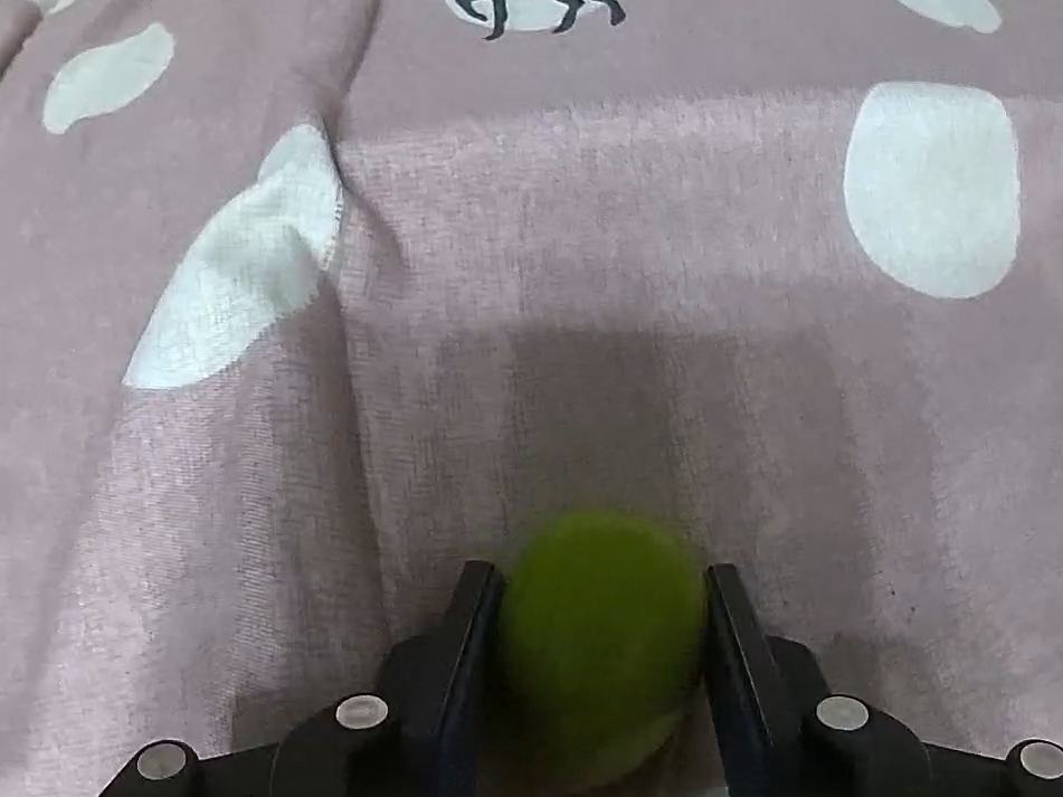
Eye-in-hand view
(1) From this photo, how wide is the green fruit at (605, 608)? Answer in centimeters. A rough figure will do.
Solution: 3 cm
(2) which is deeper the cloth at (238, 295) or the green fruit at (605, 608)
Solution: The cloth
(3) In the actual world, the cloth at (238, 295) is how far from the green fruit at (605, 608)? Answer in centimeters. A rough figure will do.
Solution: 9 cm
